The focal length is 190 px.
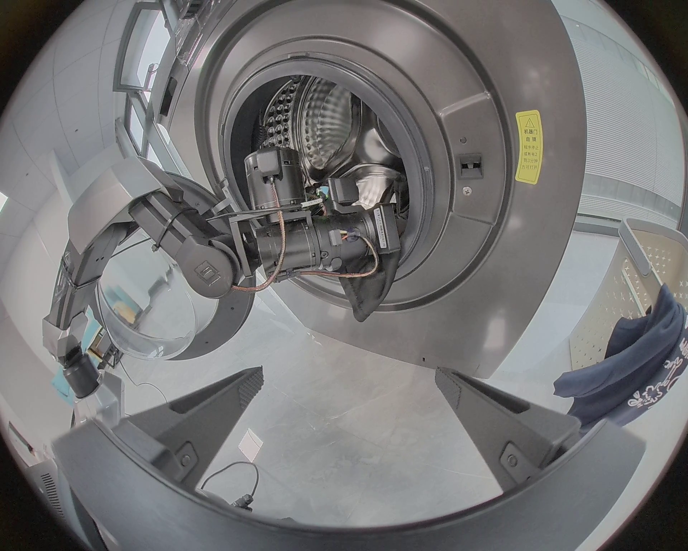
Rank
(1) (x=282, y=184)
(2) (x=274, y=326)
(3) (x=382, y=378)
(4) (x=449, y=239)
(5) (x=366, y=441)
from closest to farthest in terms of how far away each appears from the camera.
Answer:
(1) (x=282, y=184)
(4) (x=449, y=239)
(5) (x=366, y=441)
(3) (x=382, y=378)
(2) (x=274, y=326)

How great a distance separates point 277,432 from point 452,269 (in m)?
0.605

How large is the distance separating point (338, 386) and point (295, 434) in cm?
18.6

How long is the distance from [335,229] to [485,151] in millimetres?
145

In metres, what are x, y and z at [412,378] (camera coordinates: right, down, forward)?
(0.175, 0.271, 0.427)

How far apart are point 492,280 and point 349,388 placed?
0.453 m

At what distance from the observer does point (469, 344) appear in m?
0.273

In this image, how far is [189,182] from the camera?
0.855ft

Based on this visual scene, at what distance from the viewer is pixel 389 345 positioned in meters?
0.423

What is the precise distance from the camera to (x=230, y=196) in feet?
1.013

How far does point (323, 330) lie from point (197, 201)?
489 mm

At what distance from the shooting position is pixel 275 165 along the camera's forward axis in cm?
13.8

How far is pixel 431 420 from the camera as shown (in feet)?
1.102

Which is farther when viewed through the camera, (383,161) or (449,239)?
(383,161)

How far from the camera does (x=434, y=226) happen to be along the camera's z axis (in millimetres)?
174

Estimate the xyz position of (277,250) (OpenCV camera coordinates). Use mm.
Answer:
(-60, -21, 161)

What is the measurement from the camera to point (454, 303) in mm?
226

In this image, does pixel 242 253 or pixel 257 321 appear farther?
pixel 257 321

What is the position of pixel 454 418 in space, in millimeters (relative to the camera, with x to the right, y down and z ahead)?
(250, 327, 317)

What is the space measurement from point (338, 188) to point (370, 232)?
0.185ft

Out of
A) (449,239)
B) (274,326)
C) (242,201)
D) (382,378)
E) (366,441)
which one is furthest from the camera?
(274,326)

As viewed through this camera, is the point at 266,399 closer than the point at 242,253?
No

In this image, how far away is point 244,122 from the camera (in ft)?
0.648
